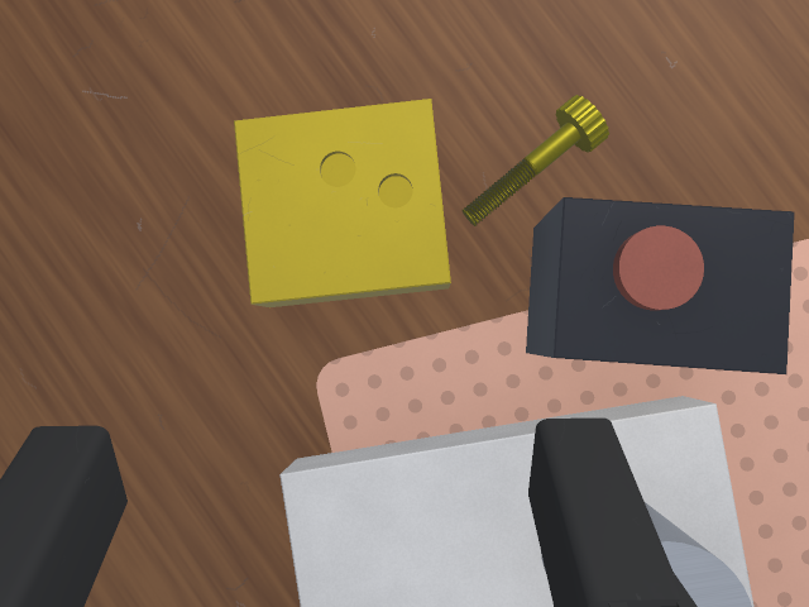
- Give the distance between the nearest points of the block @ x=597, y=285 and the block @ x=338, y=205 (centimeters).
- About 2.9 cm.
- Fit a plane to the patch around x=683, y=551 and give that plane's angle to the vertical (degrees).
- About 89 deg.
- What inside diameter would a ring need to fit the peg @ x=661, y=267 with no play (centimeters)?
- About 2.3 cm.
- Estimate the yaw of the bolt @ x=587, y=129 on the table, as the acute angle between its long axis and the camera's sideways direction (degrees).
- About 40 deg.
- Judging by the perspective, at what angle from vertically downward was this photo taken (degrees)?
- About 3 deg.
